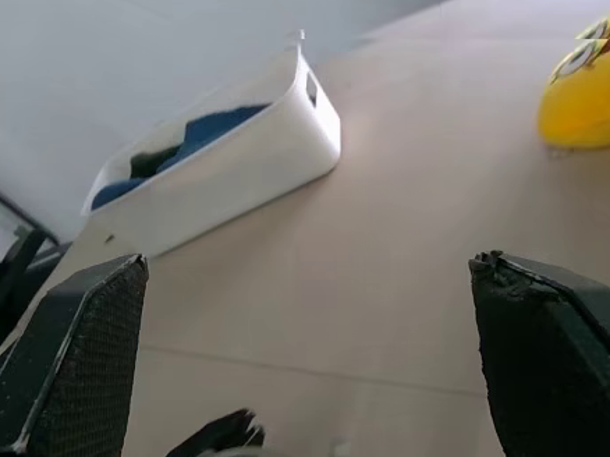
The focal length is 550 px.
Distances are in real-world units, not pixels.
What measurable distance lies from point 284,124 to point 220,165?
0.068 meters

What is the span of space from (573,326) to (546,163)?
0.946ft

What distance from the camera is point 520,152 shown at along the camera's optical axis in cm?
35.0

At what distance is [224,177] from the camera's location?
0.464 m

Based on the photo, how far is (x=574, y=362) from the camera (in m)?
0.068

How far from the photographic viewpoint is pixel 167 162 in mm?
490

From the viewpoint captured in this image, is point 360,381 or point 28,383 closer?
point 28,383

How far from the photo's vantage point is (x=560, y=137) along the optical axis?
0.316m

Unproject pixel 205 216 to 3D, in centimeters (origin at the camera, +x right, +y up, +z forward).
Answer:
(-9.2, 1.1, 50.3)

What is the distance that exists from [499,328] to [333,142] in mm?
373

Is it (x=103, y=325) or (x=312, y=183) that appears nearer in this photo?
(x=103, y=325)

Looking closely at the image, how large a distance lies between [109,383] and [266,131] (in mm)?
364

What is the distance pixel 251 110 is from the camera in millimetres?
446

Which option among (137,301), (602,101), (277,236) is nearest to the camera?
(137,301)

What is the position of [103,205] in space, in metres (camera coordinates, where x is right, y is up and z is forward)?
(-0.187, 0.021, 0.498)

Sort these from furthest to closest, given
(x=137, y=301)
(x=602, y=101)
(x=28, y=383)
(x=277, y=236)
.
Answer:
(x=277, y=236), (x=602, y=101), (x=137, y=301), (x=28, y=383)

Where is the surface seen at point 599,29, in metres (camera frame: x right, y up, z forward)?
(0.155, 0.105, 0.302)

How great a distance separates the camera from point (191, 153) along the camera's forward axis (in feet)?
1.492

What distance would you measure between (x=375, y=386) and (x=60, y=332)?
255mm

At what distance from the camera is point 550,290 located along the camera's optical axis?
0.256ft

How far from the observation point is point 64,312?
6.8 centimetres
